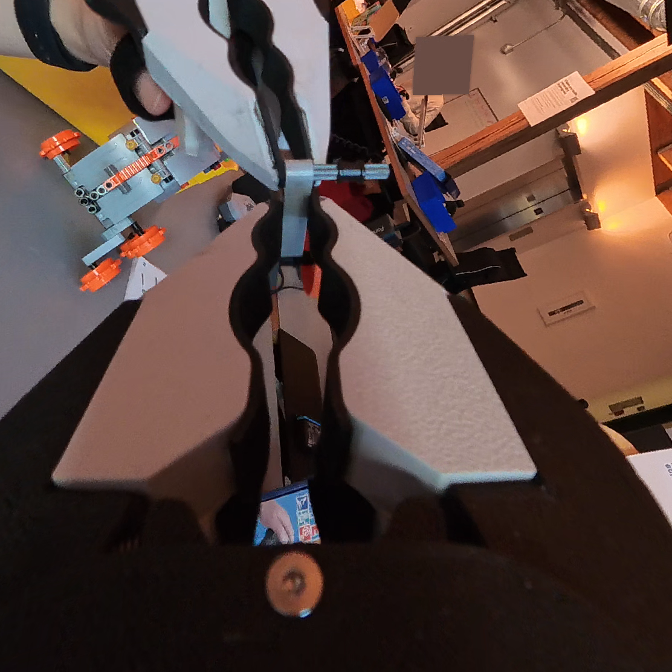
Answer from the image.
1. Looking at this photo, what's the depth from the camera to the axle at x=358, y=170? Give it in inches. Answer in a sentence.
The range from the camera to the axle at x=358, y=170 is 5 in.
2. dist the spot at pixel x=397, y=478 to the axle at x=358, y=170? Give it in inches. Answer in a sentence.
distance from the spot at pixel x=397, y=478 to the axle at x=358, y=170 is roughly 4 in
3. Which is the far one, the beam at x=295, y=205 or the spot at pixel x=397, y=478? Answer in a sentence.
Out of the beam at x=295, y=205 and the spot at pixel x=397, y=478, the one further from the camera is the beam at x=295, y=205.
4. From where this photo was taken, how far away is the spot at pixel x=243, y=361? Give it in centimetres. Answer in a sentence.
The distance from the camera to the spot at pixel x=243, y=361 is 8 cm.
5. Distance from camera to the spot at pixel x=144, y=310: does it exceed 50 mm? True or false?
true
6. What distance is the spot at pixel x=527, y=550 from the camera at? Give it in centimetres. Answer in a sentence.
The spot at pixel x=527, y=550 appears at a camera distance of 6 cm.
